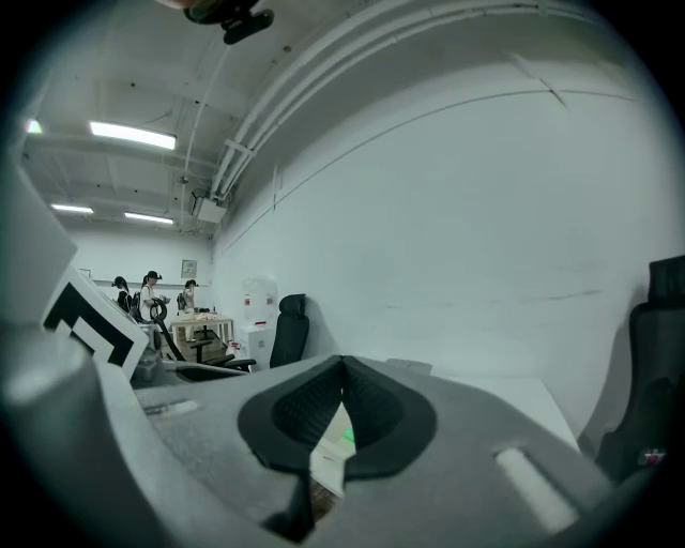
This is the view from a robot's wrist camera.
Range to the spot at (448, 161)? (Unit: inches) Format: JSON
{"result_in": 24.9}

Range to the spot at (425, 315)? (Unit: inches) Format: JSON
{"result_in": 27.0}

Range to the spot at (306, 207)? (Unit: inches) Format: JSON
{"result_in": 50.6}

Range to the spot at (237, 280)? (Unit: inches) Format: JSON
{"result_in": 91.2}

